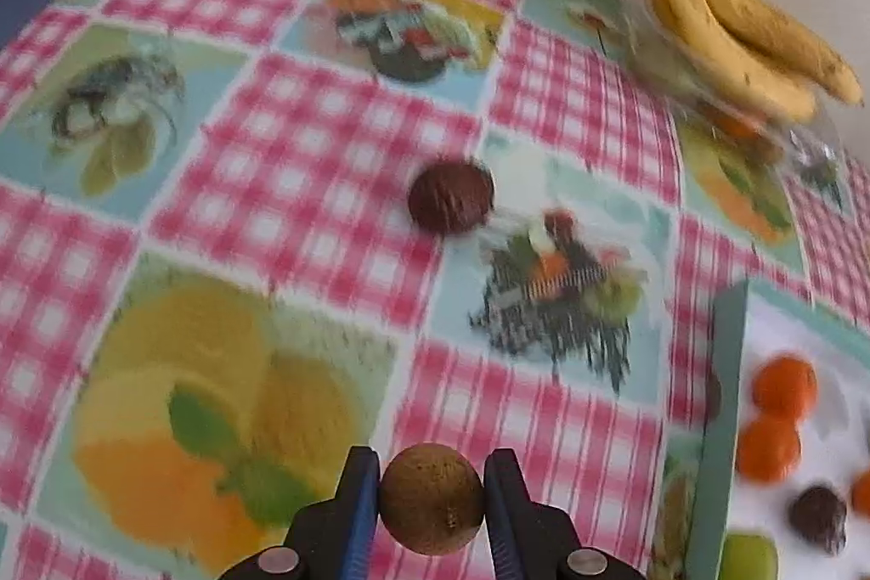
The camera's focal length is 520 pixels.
Give me the width of the dark avocado, please.
A: 0.7 cm
B: 3.5 cm
C: 1.2 cm
D: 2.0 cm
B
Given the small brown kiwi and the dark avocado, return the one farther from the camera.
A: the small brown kiwi
B: the dark avocado
B
How far would I have to move to get from the dark avocado seen at (x=451, y=196) to the small brown kiwi seen at (x=432, y=498) in a straight line?
A: 5.8 cm
B: 12.4 cm
C: 2.7 cm
B
